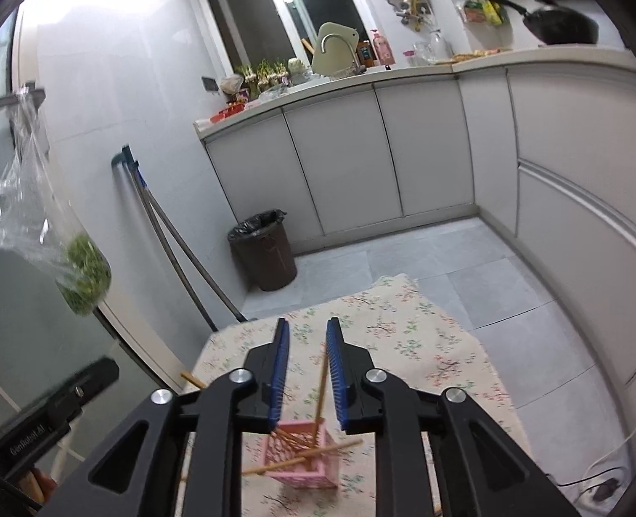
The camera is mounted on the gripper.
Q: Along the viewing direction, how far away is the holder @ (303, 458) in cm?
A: 25.3 centimetres
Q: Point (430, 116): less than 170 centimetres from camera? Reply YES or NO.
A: YES
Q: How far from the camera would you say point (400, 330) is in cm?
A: 45.4 centimetres
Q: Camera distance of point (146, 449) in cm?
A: 4.3 centimetres
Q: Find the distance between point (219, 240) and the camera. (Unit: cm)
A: 107.0 centimetres
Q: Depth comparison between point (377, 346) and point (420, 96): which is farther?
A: Point (420, 96)
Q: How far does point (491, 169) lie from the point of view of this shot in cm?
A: 86.4 centimetres
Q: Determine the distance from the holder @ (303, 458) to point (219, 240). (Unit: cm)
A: 97.2 centimetres
